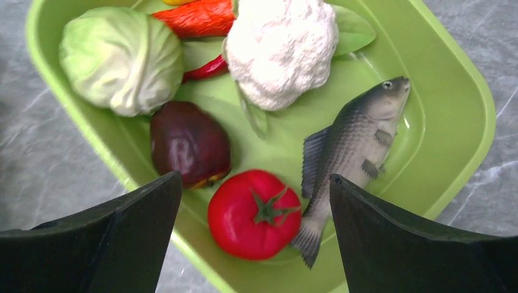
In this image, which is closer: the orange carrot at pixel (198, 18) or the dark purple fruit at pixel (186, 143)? the dark purple fruit
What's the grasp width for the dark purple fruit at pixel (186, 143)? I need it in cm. around 6.9 cm
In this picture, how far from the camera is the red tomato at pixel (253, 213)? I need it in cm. around 21.7 cm
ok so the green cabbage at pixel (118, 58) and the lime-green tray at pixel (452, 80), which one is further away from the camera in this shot the lime-green tray
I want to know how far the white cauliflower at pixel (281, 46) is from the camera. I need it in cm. around 20.1 cm
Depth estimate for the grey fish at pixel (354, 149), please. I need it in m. around 0.251 m
